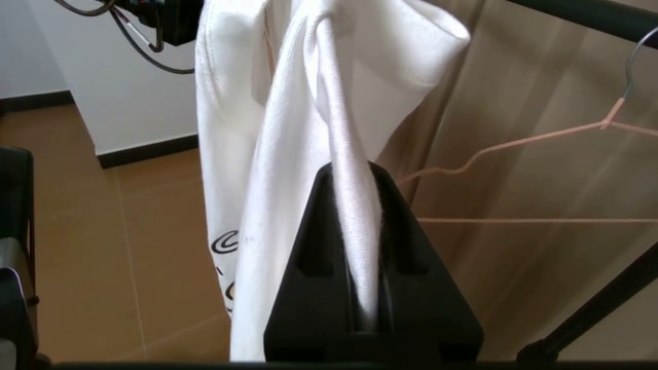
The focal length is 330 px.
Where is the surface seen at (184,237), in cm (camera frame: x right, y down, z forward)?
(-58.1, 22.1, 137.5)

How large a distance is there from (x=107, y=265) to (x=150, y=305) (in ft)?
0.861

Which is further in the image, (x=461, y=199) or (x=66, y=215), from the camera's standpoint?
(x=66, y=215)

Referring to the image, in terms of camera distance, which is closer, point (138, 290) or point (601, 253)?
point (601, 253)

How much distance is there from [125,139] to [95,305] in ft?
2.690

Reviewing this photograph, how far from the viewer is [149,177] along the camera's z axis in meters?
1.615

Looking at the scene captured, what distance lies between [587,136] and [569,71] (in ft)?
0.328

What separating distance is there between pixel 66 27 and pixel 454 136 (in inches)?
58.03

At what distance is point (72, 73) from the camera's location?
1.349 m

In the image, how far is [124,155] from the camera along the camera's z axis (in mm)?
1640

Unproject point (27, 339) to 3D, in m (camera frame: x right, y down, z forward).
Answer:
(-0.314, 0.165, 0.346)

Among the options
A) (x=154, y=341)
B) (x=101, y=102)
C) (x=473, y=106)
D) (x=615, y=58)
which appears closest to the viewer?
(x=615, y=58)

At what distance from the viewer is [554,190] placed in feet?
1.803

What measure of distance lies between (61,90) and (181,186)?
42.57 inches

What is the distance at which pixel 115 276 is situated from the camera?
1.213 meters

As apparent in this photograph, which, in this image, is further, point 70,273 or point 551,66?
point 70,273

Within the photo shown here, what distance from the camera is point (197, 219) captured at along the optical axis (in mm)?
1450

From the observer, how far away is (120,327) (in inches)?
42.81

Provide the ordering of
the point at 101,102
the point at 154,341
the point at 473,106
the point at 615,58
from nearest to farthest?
the point at 615,58 → the point at 473,106 → the point at 154,341 → the point at 101,102

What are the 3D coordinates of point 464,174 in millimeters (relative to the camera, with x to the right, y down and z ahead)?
(298, -23, 694)

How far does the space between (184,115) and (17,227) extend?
4.430 ft

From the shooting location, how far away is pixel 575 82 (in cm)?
46.8

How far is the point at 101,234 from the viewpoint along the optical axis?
134.3cm
